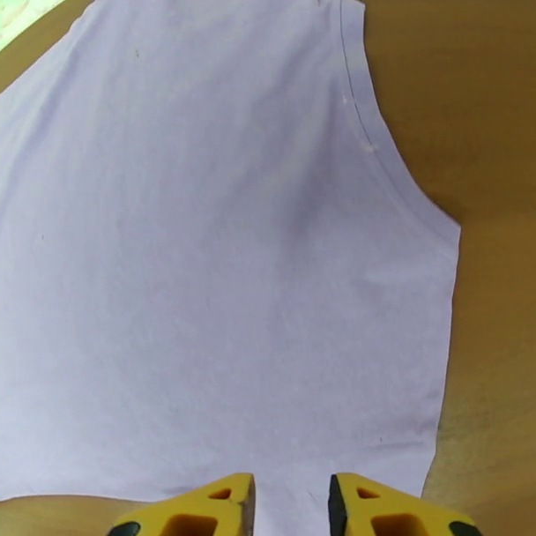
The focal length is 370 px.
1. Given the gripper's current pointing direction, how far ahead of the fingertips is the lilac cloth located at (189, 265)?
Something like 14.6 cm.
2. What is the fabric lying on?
A brown wooden surface.
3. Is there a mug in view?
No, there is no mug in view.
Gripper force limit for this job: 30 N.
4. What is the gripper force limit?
30 N.
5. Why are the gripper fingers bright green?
The gripper fingers are actually yellow and black, not green.
